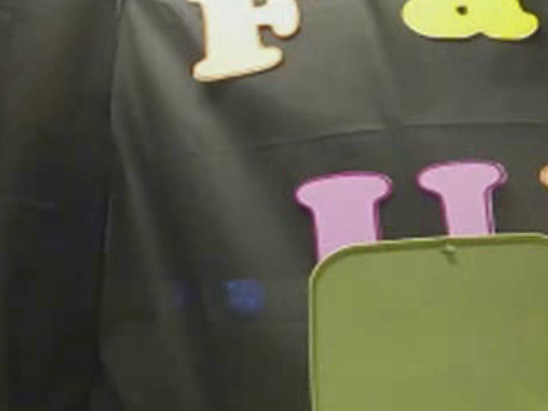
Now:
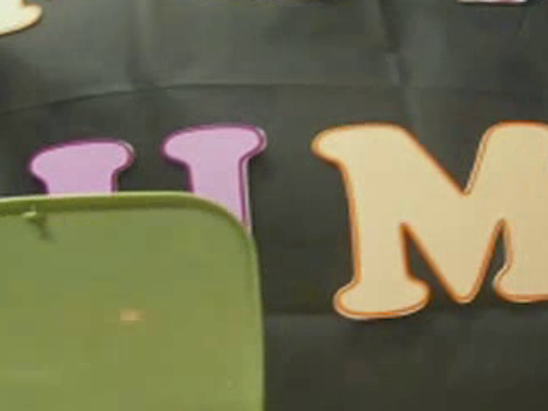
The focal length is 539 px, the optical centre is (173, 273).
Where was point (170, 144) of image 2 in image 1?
[424, 177]
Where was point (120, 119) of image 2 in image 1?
[375, 154]
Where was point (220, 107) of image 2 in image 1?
[461, 144]
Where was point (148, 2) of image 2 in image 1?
[378, 46]
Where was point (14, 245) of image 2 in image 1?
[433, 273]
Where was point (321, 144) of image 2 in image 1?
[547, 176]
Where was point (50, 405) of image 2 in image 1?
[447, 383]
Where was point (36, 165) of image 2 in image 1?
[302, 194]
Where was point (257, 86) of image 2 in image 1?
[489, 124]
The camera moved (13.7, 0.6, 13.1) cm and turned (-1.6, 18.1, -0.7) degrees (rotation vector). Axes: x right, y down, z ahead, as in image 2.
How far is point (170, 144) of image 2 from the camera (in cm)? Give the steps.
Same point in image 1: (424, 177)
Lens distortion: too large to triangulate
Estimated depth ≈ 68.9 cm
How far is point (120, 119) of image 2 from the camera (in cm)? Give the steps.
Same point in image 1: (375, 154)
Lens distortion: too large to triangulate
Estimated depth ≈ 71.6 cm
